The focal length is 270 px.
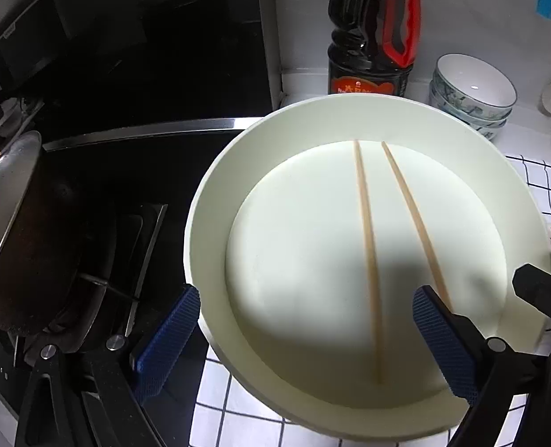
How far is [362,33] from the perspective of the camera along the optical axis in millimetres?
209

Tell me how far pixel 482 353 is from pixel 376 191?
207 mm

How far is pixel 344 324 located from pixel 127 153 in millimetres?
380

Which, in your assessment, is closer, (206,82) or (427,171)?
(427,171)

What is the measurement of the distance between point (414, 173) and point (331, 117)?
0.105 m

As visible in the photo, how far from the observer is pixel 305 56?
337 millimetres

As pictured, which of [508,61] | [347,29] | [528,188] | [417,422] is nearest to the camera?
[417,422]

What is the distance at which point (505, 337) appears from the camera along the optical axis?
0.144m

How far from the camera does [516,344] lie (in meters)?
0.124

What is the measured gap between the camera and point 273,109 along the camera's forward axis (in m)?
0.343

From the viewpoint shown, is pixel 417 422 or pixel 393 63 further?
pixel 393 63

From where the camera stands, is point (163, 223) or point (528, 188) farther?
point (163, 223)

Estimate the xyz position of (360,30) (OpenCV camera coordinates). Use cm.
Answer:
(7.8, -18.9, 20.7)

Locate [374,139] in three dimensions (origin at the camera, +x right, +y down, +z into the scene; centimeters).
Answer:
(10.8, -9.3, 27.6)

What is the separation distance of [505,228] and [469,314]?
3.82 inches

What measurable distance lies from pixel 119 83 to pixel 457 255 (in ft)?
1.549

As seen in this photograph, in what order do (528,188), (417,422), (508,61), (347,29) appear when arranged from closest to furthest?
(417,422) → (528,188) → (347,29) → (508,61)

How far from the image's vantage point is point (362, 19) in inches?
7.67

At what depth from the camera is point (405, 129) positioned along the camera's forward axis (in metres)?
0.255

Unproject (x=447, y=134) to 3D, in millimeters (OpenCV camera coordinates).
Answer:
(175, -91, 227)

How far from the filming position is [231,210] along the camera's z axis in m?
0.243

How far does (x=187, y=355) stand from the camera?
208 millimetres

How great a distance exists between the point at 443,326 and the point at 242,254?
17.6 centimetres
